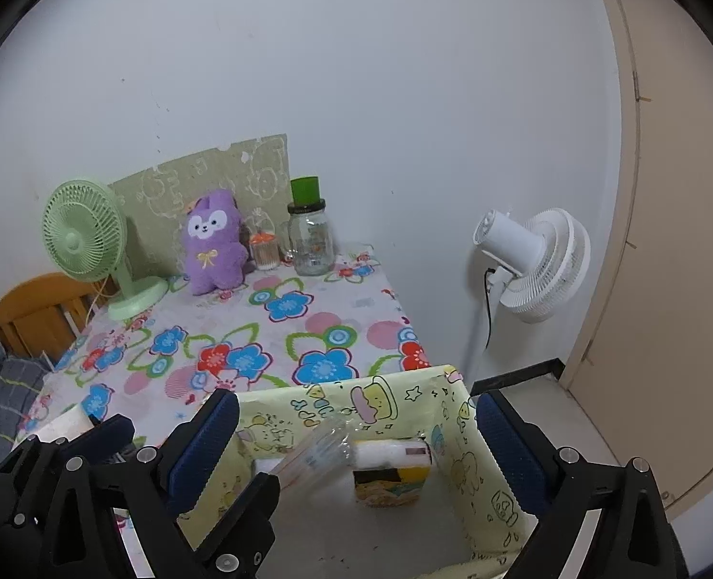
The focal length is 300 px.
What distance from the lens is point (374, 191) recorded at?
65.7 centimetres

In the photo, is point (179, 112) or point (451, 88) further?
point (451, 88)

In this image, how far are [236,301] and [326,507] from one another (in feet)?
1.338

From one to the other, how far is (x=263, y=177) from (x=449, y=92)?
47.5 cm

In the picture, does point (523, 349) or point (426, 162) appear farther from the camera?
point (523, 349)

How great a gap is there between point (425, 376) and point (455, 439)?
0.173 ft

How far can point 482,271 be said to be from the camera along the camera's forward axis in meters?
0.804

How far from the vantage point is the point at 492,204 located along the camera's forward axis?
0.707 m

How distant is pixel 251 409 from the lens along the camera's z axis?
19.8 centimetres

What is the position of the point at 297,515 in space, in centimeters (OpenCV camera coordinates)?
(-4.9, 18.6, 18.8)

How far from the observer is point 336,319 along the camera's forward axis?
0.442m

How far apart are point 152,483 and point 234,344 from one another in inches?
14.83

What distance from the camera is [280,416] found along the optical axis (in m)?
0.203

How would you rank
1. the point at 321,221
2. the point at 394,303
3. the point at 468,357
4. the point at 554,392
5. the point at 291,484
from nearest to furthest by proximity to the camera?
1. the point at 291,484
2. the point at 394,303
3. the point at 321,221
4. the point at 468,357
5. the point at 554,392

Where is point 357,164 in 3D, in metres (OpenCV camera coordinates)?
(0.002, -0.280, 0.621)

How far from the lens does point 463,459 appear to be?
0.167 m

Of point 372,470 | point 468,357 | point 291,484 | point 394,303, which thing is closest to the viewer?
point 372,470

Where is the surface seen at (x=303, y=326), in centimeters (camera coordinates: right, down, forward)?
(-7.9, 5.5, 43.1)

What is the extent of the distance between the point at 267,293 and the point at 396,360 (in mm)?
285

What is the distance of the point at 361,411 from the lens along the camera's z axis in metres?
0.210

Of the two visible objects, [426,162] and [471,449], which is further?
[426,162]

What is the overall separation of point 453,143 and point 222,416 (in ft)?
2.356

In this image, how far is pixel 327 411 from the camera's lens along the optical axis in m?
0.206
